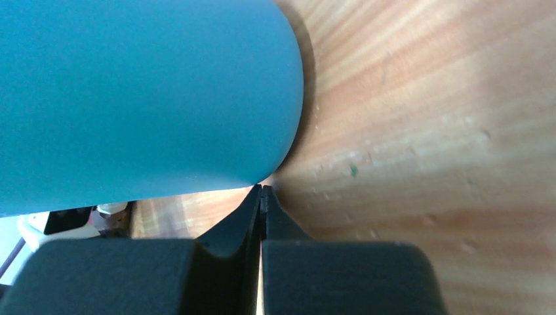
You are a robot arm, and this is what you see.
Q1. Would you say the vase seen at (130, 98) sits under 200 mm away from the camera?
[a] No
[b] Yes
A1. [b] Yes

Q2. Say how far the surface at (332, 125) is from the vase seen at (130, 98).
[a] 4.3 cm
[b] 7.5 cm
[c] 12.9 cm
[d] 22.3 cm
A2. [b] 7.5 cm

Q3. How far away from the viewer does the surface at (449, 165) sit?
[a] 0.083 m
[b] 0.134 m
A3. [a] 0.083 m

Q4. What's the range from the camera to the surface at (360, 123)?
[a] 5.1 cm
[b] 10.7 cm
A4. [b] 10.7 cm

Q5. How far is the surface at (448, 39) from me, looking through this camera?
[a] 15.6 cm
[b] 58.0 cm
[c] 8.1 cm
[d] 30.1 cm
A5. [c] 8.1 cm

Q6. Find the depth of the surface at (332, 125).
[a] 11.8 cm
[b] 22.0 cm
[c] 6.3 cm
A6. [a] 11.8 cm

